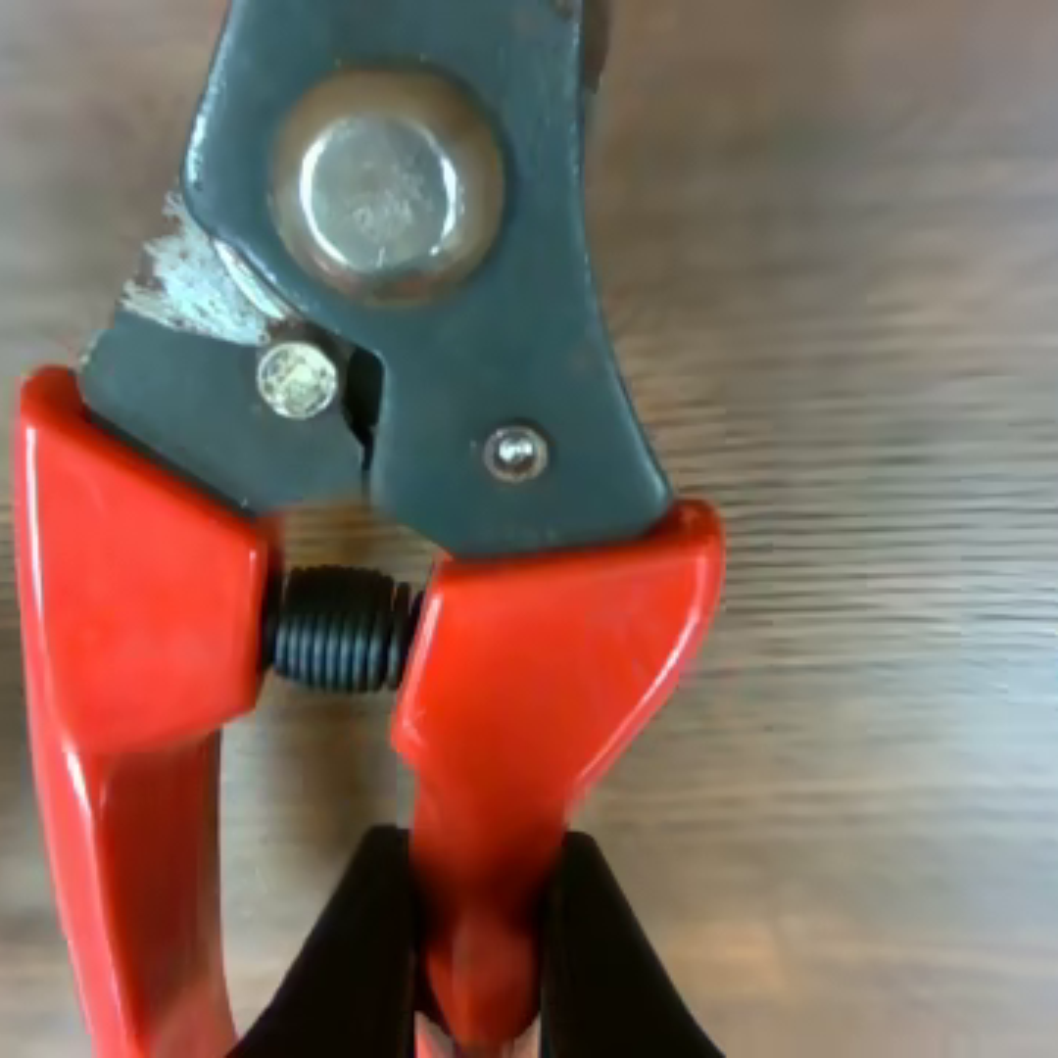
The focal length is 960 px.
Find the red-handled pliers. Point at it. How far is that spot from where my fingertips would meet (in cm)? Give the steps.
Where the fingertips would meet: at (480, 875), depth ≈ 9.5 cm
Red-handled pliers: at (404, 615), depth ≈ 7.8 cm
Ahead = object depth - fingertip depth = 7.8 - 9.5 = -1.7 cm
Right of the fingertips ≈ -0.6 cm
Down from the fingertips ≈ -2.7 cm
Straight-line distance = √(ahead² + right² + down²) = √((-1.7)² + (-0.6)² + (-2.7)²) = 3.2 cm
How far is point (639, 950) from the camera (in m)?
0.067
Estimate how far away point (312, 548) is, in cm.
10.6
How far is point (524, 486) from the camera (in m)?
0.071
